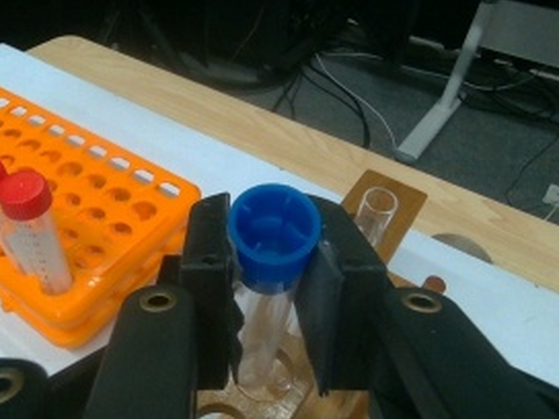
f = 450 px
> Point (385, 403) and point (194, 150): which one is nearer to the camera?
point (385, 403)
> Please compute the straight-line distance between point (194, 150) and point (120, 107). Give it in inches.
4.1
> Distance of point (327, 210) from the lens in inches?
3.9
> In this photo, does point (449, 194) lie less than 30 inches from the point the shot was taken from?
Yes
> Based on this photo, what's the distance between point (352, 107) and point (385, 403) in inches?
65.3
